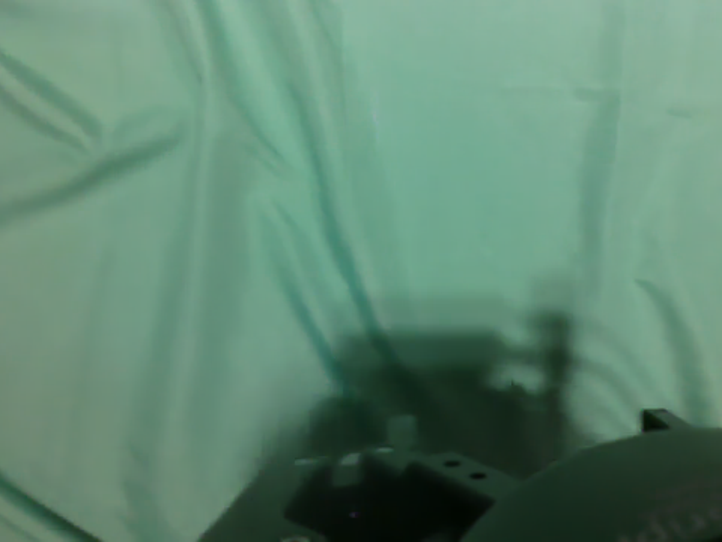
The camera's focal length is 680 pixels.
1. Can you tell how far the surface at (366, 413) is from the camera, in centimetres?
42.3 cm.
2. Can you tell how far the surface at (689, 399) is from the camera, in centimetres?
42.2 cm.
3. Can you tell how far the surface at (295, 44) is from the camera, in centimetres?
40.5 cm.
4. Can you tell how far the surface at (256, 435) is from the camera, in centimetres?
42.5 cm.
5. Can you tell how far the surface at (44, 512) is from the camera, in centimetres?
43.0 cm.
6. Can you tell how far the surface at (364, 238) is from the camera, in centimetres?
41.3 cm.
